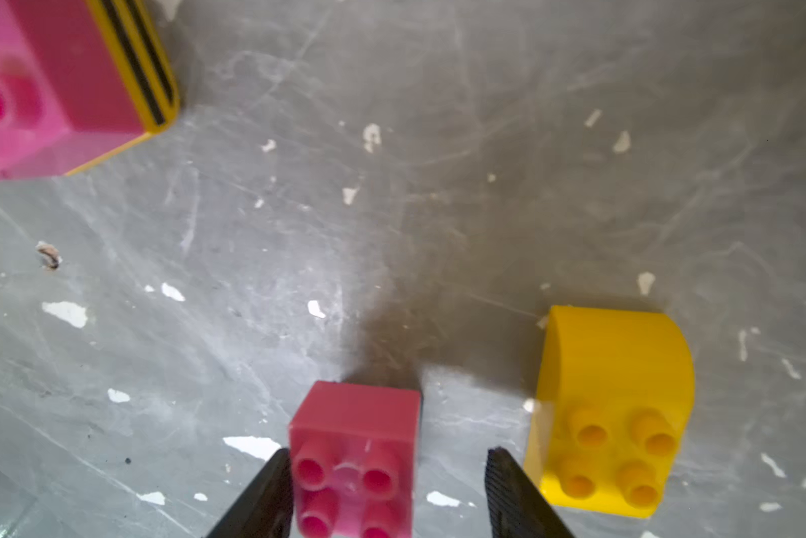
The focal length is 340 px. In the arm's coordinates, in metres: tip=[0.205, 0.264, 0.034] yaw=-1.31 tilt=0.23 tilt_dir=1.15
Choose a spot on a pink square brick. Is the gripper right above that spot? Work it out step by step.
Pink square brick: pixel (355, 424)
Going straight down, the gripper lands at: (387, 468)
Gap right in the picture ≈ -0.008 m
Gap up in the picture ≈ 0.013 m
Picture right, in the arm's axes = (cos(yaw), sin(yaw)) = (cos(-1.31), sin(-1.31)) = (0.258, -0.966)
Picture up, in the arm's axes = (-sin(yaw), cos(yaw)) = (0.966, 0.258)
Move = gap right × picture right + gap up × picture up = -0.008 × (0.258, -0.966) + 0.013 × (0.966, 0.258) = (0.010, 0.011) m
Target = tip + move = (0.205, 0.264) + (0.010, 0.011) = (0.215, 0.275) m
Length of the move = √(0.010² + 0.011²) = 0.015 m
Lined up (within 0.02 m)? 0.015 < 0.02, so yes
